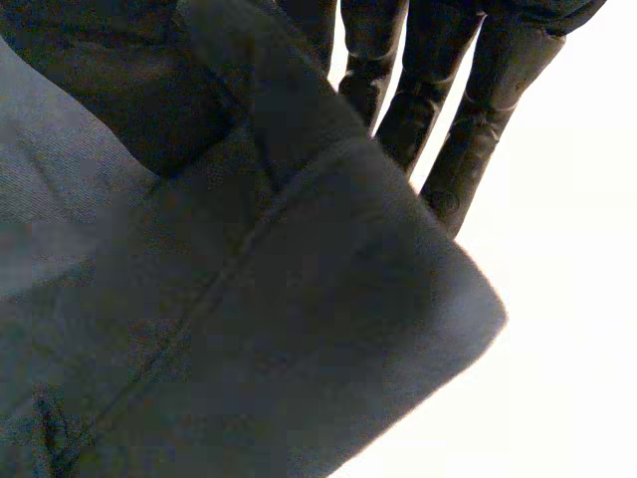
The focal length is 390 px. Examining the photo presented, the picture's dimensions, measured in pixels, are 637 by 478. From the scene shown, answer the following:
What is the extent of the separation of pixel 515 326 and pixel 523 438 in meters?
0.150

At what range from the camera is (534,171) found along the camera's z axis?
0.571 meters

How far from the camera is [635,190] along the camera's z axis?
517mm

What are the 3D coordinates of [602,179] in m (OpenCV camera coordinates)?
(0.396, -0.077, 0.534)

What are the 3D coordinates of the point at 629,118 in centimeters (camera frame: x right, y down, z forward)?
(42.9, -16.1, 53.0)

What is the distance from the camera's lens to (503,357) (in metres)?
0.553

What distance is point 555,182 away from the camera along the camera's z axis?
1.828ft

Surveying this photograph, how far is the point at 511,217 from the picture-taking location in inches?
22.65

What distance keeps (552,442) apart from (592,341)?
0.145 m

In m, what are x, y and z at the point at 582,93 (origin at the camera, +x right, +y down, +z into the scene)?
(0.384, -0.205, 0.557)

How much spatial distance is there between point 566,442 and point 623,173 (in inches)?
14.40

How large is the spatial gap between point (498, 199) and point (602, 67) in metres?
0.230

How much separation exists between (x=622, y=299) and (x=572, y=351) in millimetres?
92

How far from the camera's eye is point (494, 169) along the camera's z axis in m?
0.594

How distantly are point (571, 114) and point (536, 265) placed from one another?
8.83 inches

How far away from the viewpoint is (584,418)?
50.5 cm

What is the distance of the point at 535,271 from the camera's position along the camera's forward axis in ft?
1.811

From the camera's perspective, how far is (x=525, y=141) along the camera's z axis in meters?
0.581
